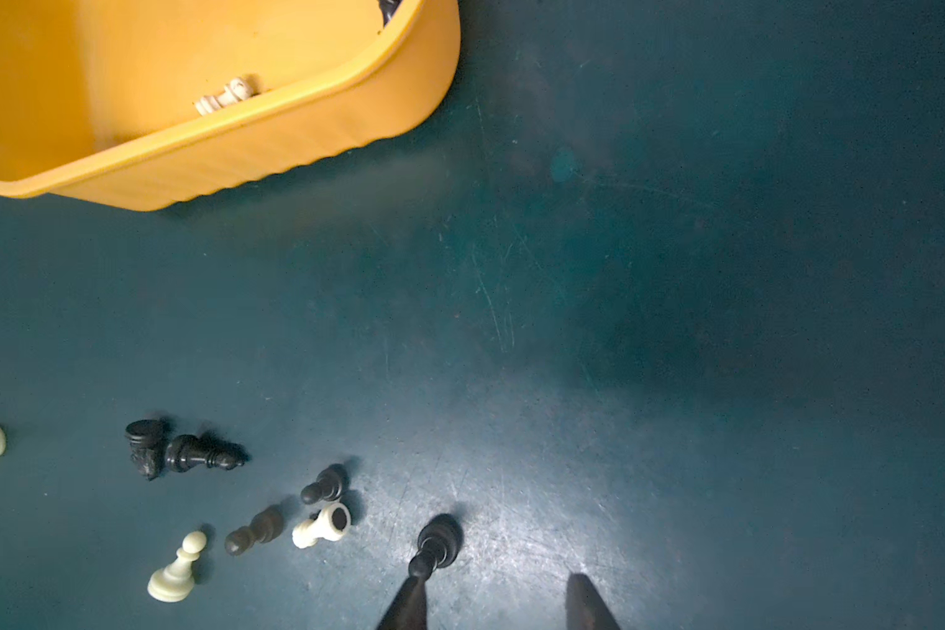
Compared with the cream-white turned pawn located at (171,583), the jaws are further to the right in the image.
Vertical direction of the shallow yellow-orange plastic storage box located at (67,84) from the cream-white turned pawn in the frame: up
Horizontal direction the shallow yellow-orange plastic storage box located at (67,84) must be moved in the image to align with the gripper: right.
